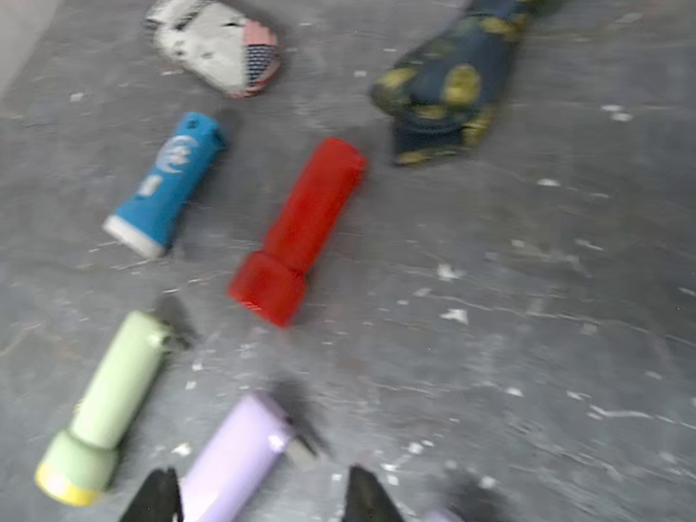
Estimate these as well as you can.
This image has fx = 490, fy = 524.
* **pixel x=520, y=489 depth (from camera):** 269 mm
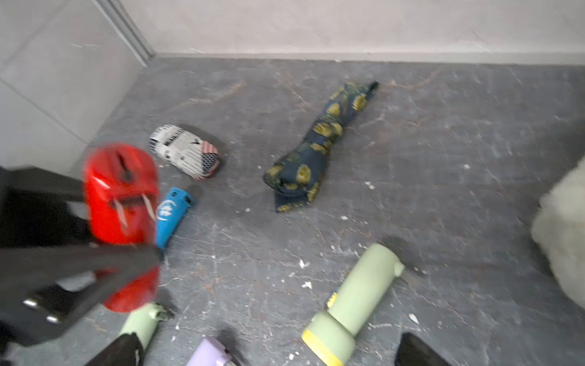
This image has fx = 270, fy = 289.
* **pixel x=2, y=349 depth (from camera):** 132 mm
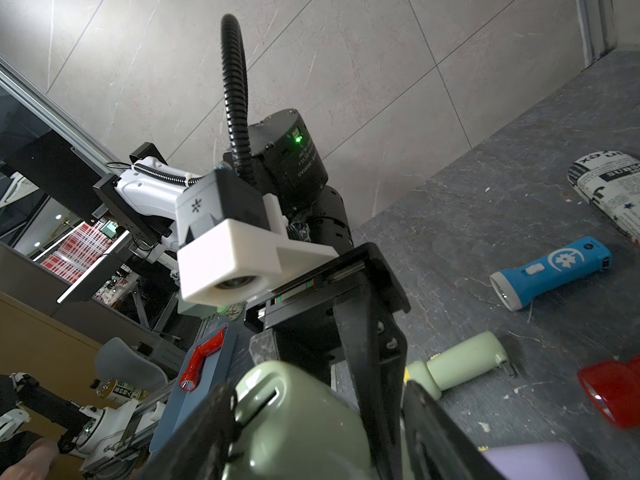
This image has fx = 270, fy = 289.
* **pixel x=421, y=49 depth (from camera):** 573 mm
